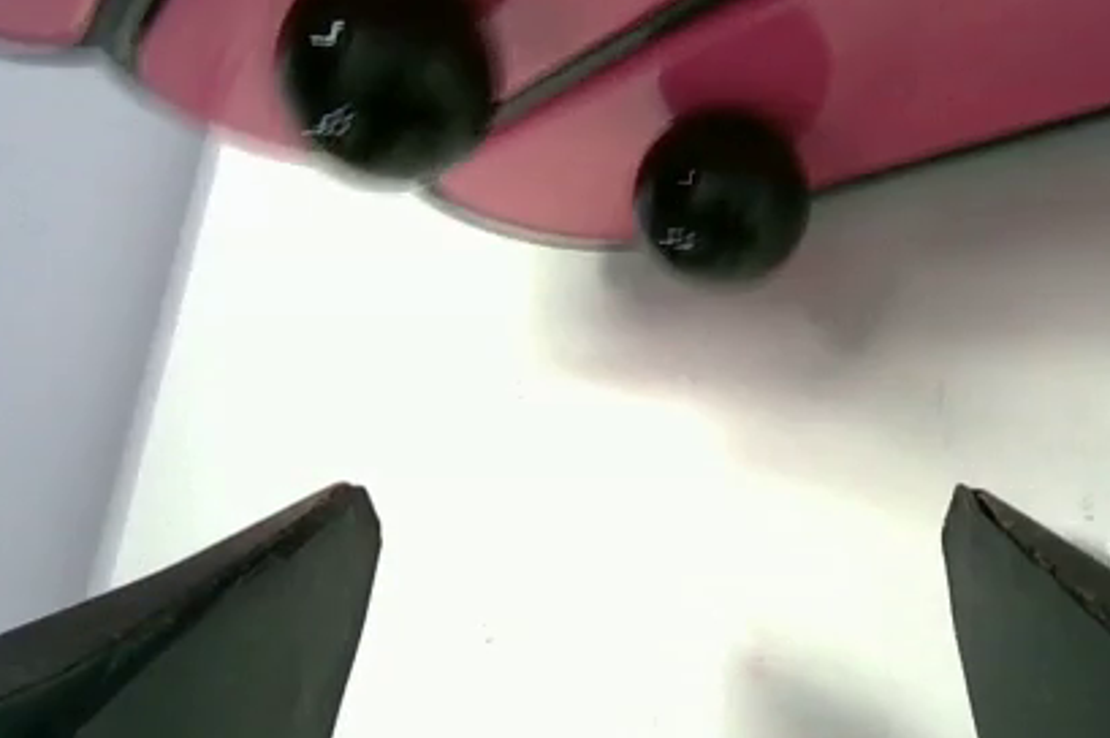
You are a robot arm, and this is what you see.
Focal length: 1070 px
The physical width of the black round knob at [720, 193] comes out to 0.029 m.
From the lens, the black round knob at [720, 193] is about 0.173 m away.
